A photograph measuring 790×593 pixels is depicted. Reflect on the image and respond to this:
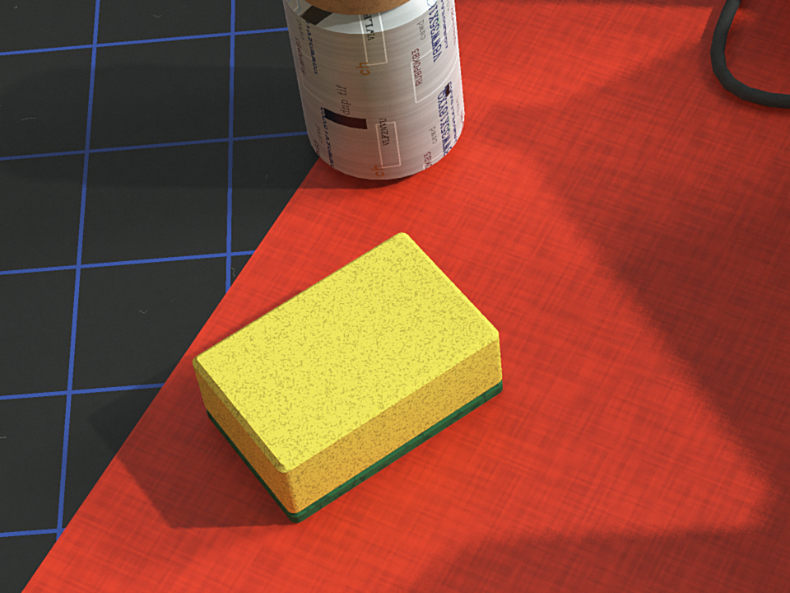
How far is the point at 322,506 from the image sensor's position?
0.719 meters

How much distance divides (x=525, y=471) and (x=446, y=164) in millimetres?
146

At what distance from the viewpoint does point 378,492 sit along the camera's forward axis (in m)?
0.723

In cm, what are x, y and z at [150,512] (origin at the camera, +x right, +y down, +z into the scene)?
(-8.7, 7.7, 72.6)

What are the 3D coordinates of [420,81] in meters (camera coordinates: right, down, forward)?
(0.010, -0.081, 0.763)

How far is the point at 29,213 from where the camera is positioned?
815 millimetres

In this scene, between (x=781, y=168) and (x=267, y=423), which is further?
(x=781, y=168)

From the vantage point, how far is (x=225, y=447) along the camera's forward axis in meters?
0.740

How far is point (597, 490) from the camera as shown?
71.6 centimetres

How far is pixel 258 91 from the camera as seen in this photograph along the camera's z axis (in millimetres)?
843

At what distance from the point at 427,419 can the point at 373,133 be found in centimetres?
12.1

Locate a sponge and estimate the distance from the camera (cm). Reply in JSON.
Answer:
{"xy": [350, 375], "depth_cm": 70.9}

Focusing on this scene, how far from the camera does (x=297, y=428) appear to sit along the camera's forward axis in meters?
0.698

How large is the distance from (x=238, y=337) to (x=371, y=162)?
10.7 centimetres

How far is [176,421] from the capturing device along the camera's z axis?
2.456ft

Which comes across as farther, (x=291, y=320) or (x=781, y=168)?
(x=781, y=168)

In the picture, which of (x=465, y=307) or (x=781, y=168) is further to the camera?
(x=781, y=168)

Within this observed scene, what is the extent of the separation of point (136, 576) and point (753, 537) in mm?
214
